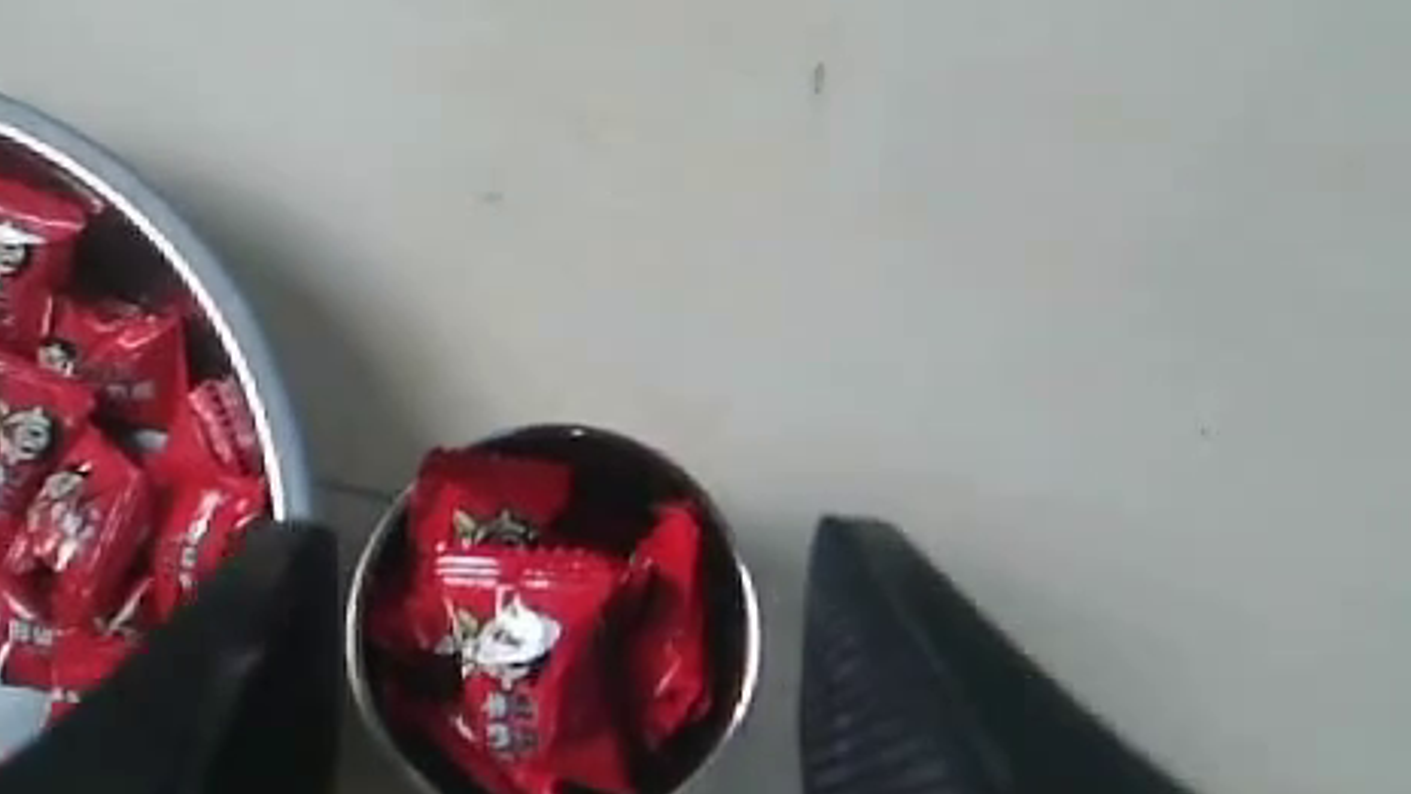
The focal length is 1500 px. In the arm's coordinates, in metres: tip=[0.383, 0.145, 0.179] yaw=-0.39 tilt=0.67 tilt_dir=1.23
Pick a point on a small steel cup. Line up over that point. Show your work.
Small steel cup: pixel (603, 457)
Spot straight below the gripper: (588, 668)
Offset right in the image ≈ 0.002 m
Offset up in the image ≈ 0.033 m
Image right, in the arm's axes = (cos(yaw), sin(yaw)) = (cos(-0.39), sin(-0.39)) = (0.925, -0.380)
Image up, in the arm's axes = (-sin(yaw), cos(yaw)) = (0.380, 0.925)
Move = offset right × image right + offset up × image up = 0.002 × (0.925, -0.380) + 0.033 × (0.380, 0.925) = (0.014, 0.030) m
New position = tip + move = (0.383, 0.145) + (0.014, 0.030) = (0.397, 0.175) m
Distance to move = √(0.014² + 0.030²) = 0.033 m
Already lined up (within 0.02 m)? 0.033 ≥ 0.02, so no
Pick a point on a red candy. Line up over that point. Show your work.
Red candy: pixel (22, 229)
Spot straight below the gripper: (588, 668)
Offset right in the image ≈ -0.122 m
Offset up in the image ≈ 0.088 m
Image right, in the arm's axes = (cos(yaw), sin(yaw)) = (cos(-0.39), sin(-0.39)) = (0.925, -0.380)
Image up, in the arm's axes = (-sin(yaw), cos(yaw)) = (0.380, 0.925)
Move = offset right × image right + offset up × image up = -0.122 × (0.925, -0.380) + 0.088 × (0.380, 0.925) = (-0.079, 0.128) m
New position = tip + move = (0.383, 0.145) + (-0.079, 0.128) = (0.304, 0.273) m
Distance to move = √((-0.079)² + 0.128²) = 0.150 m
Already lined up (within 0.02 m)? 0.150 ≥ 0.02, so no
